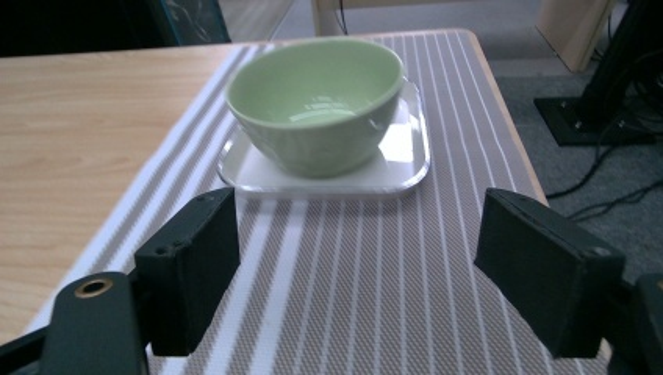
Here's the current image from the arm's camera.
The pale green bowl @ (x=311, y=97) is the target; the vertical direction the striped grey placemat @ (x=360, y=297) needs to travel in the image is up.
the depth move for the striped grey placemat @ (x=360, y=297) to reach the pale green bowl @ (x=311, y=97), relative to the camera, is farther
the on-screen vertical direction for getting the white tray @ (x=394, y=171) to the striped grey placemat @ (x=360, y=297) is down
